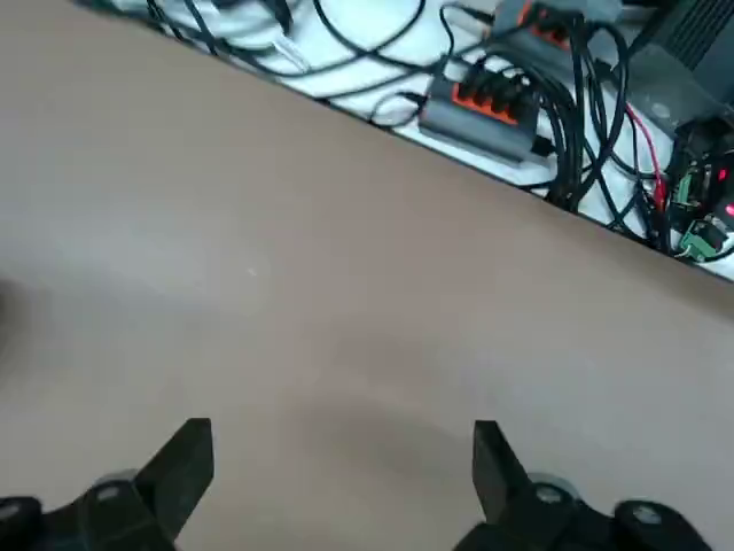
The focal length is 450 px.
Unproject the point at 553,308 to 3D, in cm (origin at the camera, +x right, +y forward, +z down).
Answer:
(15.6, 37.6, 2.2)

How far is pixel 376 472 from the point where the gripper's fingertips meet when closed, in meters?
0.217

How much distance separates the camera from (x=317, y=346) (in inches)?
13.76

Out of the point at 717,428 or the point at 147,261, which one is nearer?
the point at 147,261

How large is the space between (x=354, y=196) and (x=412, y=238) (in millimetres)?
57

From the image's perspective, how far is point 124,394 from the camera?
0.330 metres

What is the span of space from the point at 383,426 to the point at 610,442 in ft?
0.644

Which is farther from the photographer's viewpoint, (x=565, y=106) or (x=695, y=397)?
(x=695, y=397)

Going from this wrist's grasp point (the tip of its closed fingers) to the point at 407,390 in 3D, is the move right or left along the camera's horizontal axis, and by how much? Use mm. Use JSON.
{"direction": "right", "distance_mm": 39}

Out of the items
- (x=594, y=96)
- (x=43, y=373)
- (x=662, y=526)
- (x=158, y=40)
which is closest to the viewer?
(x=662, y=526)

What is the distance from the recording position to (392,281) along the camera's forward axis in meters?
0.360

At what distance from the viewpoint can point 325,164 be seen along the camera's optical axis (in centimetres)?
35.9

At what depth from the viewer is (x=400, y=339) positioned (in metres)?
0.358

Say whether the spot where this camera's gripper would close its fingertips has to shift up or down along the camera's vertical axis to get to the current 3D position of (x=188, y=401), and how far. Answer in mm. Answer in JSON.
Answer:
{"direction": "down", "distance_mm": 40}

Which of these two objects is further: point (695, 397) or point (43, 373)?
point (695, 397)

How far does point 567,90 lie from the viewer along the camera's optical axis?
36.5cm

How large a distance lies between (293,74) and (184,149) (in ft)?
0.353

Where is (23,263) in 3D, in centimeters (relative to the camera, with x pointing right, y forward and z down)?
(-25.6, 32.6, -1.4)

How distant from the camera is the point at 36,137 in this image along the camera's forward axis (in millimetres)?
333

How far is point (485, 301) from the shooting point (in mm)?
369

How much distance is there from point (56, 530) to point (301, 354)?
10.03 inches

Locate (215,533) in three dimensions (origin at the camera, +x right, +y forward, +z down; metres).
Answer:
(-0.116, 0.331, 0.189)

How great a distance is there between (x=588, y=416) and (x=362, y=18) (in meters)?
0.385

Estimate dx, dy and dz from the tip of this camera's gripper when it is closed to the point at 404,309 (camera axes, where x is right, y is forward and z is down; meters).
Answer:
(0.037, 0.204, -0.028)

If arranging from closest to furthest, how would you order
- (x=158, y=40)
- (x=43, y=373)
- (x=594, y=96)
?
(x=43, y=373), (x=158, y=40), (x=594, y=96)

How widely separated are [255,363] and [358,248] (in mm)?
121

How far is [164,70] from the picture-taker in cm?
34.7
